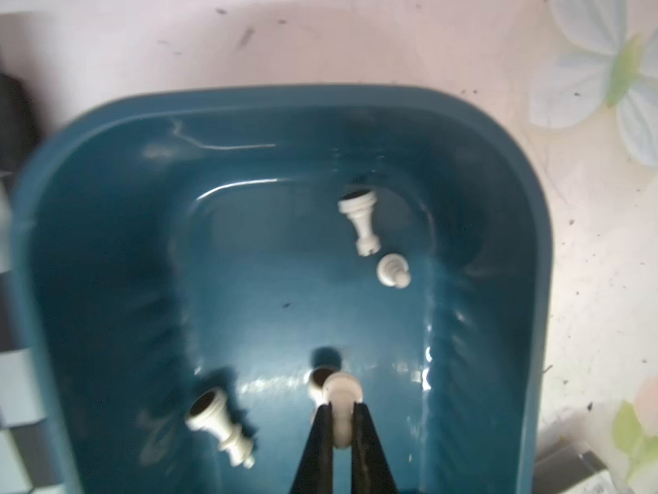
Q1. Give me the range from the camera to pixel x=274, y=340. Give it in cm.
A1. 15.4 centimetres

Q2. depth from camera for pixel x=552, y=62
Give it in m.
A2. 0.137 metres

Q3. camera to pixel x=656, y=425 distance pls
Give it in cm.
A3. 16.7 centimetres

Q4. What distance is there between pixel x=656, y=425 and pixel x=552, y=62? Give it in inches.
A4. 8.9 inches

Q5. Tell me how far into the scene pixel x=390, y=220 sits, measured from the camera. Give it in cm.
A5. 14.3 centimetres

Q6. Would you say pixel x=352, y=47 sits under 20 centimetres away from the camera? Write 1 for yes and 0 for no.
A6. 1

